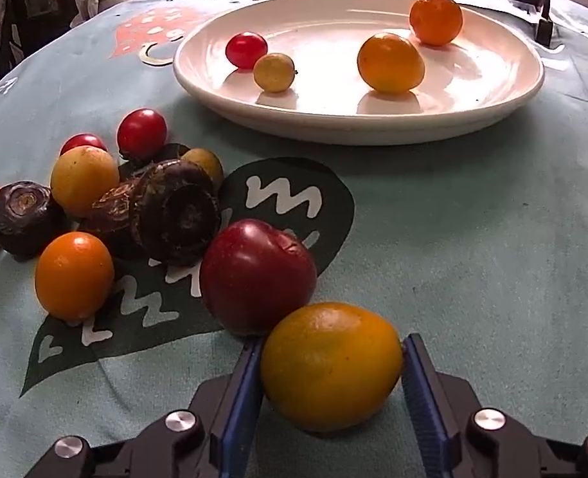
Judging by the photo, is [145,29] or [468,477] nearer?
[468,477]

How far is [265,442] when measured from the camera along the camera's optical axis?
114 mm

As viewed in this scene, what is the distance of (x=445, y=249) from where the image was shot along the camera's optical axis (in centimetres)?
15.4

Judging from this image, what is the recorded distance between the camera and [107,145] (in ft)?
0.78

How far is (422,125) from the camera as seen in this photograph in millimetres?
162

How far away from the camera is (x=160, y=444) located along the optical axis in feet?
0.22

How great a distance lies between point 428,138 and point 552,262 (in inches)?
3.22

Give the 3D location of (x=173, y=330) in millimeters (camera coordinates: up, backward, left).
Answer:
(-35, -147, 48)

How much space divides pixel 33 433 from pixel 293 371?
0.376 feet

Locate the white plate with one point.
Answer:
(470, 109)

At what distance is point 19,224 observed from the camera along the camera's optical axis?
0.17 metres

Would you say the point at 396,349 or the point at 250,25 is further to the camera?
the point at 250,25

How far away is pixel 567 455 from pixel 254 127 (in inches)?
7.41

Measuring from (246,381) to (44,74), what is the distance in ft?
1.36

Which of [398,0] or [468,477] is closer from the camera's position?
[468,477]

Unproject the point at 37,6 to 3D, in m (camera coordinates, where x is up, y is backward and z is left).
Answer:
(1.001, -1.229, 1.153)

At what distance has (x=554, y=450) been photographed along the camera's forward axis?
6.2cm

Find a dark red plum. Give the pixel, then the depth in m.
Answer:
(257, 276), 0.122 m

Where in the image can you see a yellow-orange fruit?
(331, 365)

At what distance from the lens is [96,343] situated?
5.68 inches
